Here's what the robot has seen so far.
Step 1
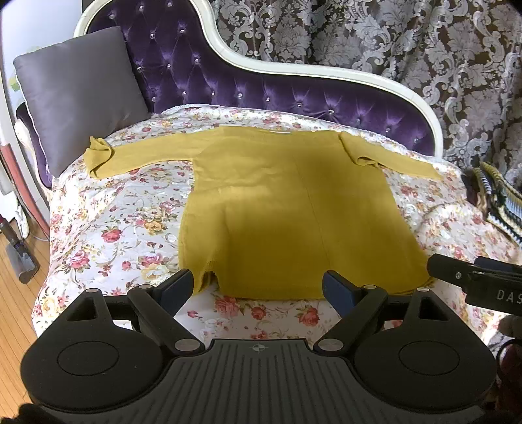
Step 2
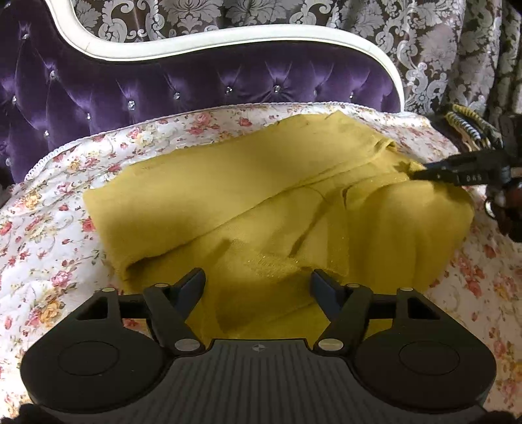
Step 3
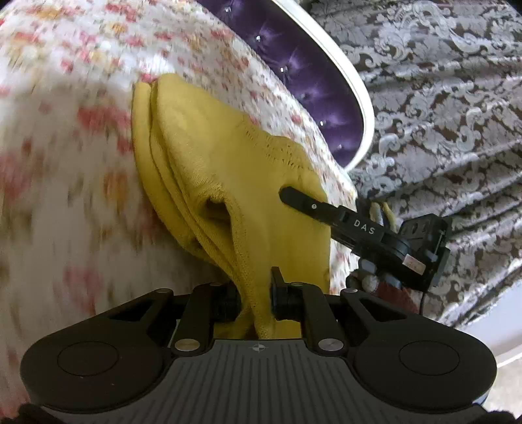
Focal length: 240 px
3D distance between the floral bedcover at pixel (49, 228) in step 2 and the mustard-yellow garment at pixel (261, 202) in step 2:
9.7 inches
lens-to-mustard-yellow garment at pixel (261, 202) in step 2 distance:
9.2 inches
